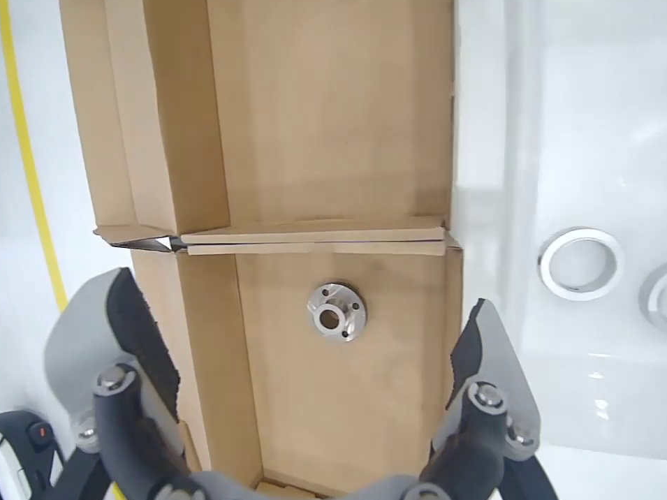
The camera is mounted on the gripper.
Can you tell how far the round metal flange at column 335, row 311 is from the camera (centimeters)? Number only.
28.9
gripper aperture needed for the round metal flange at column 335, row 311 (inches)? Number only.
1.9
